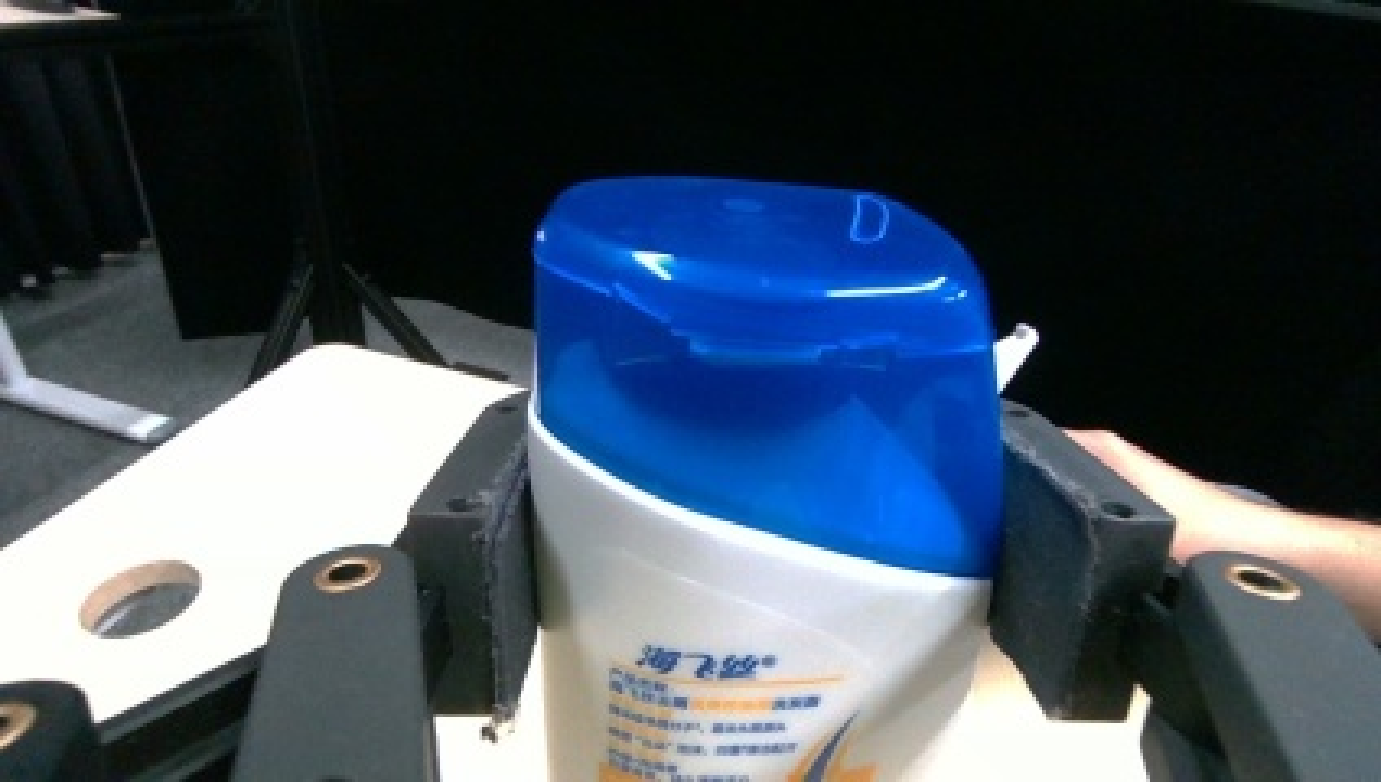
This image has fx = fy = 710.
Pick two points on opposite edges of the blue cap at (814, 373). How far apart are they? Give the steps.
Real size ≈ 4.8 cm
Opposite edges: (538, 346), (995, 391)
Size in the image = √((995 - 538)² + (391 - 346)²) = 459 px
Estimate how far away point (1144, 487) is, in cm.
35.0
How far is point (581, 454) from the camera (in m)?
0.074
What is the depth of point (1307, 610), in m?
0.061
